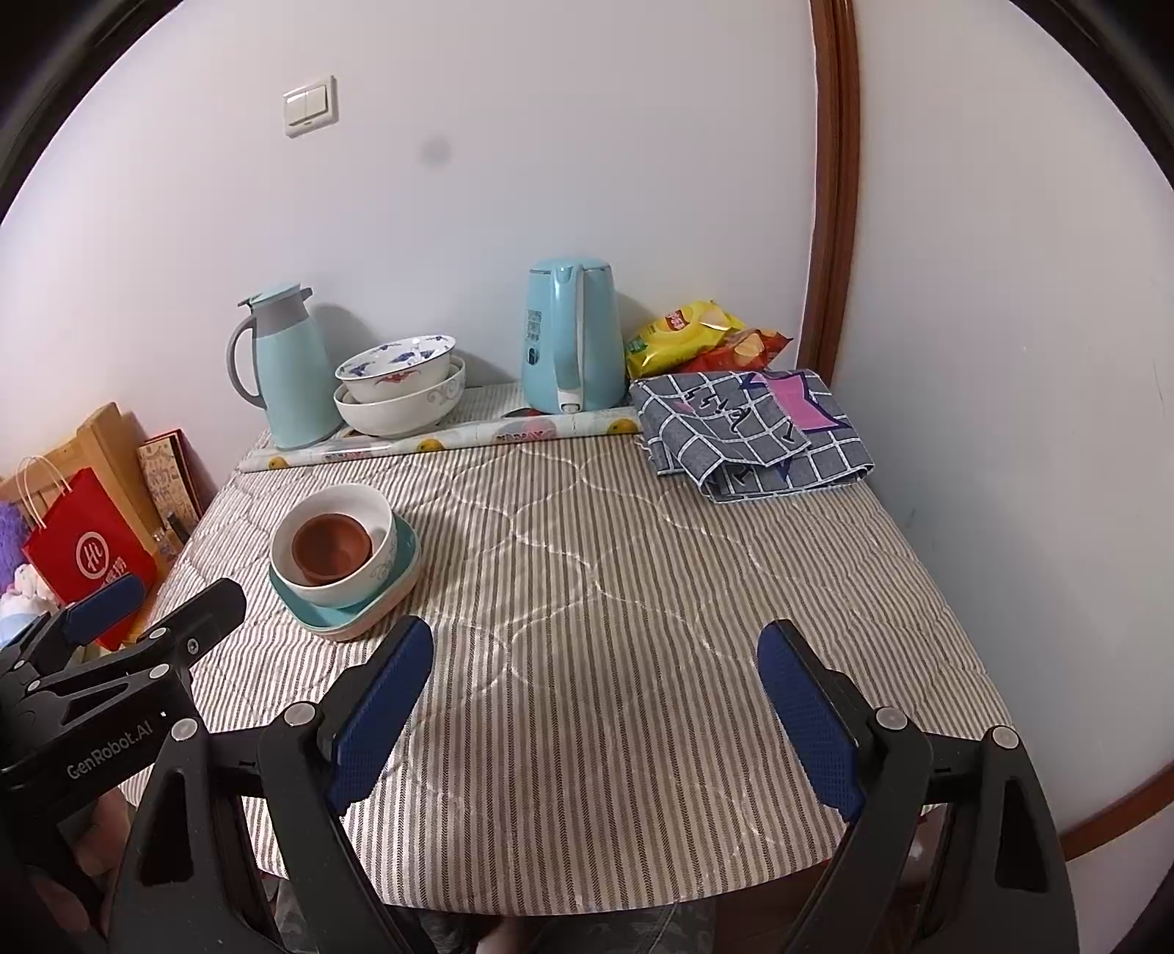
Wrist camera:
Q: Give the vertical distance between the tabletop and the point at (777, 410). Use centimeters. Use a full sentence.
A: Relative to the tabletop, the height of the point at (777, 410) is 5.6 cm.
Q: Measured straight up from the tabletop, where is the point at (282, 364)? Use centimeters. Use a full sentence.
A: The point at (282, 364) is 13.8 cm above the tabletop.
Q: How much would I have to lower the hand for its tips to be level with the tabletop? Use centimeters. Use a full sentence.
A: The tool tip's height over the tabletop is 19.8 cm.
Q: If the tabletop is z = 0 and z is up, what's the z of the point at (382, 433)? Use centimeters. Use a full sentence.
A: Measured up from the tabletop, the point at (382, 433) is at 3.2 cm.
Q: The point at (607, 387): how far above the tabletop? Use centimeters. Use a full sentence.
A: Measured up from the tabletop, the point at (607, 387) is at 4.3 cm.
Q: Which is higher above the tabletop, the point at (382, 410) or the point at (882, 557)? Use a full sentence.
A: Of the point at (382, 410) and the point at (882, 557), the point at (382, 410) is higher.
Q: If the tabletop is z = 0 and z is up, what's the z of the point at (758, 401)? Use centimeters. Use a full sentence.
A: The point at (758, 401) is 6.1 cm above the tabletop.
